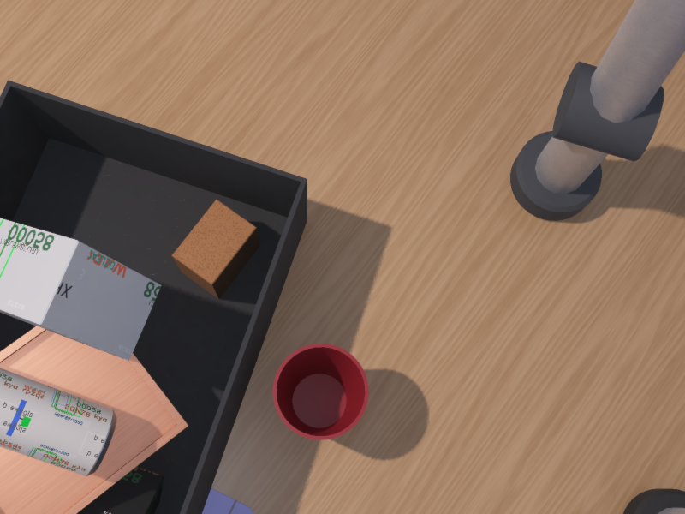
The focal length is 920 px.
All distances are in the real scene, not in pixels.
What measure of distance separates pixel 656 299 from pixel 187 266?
43.2 cm

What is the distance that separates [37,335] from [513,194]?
0.45 meters

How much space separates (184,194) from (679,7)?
468mm

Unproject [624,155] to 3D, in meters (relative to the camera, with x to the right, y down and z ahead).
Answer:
(0.218, -0.078, 0.712)

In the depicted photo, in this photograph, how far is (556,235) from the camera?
2.863 feet

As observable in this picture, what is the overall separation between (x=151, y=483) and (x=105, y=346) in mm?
158

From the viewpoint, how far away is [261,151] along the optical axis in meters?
0.88

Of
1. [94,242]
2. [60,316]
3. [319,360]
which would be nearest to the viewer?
[60,316]

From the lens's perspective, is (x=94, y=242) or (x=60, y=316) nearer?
(x=60, y=316)

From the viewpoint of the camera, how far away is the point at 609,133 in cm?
69.7

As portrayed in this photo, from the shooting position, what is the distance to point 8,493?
0.71 meters

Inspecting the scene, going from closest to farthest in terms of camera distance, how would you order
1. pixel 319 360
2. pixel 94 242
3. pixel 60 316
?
pixel 60 316, pixel 319 360, pixel 94 242

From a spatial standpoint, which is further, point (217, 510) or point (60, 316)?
point (217, 510)

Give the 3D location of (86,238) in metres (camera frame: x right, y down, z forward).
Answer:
(-0.235, -0.017, 0.849)

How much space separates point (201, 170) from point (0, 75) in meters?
0.24

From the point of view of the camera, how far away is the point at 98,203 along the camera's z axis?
0.86 meters

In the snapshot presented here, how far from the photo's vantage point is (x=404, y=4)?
0.93 meters

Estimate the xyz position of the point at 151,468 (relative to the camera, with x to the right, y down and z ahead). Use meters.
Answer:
(-0.165, 0.183, 0.802)

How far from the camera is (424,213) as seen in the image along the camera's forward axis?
34.37 inches

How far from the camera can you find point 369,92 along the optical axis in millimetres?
901

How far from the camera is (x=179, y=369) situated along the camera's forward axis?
2.703ft

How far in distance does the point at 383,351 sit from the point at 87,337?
28.9cm

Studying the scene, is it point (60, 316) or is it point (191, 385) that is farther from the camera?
point (191, 385)
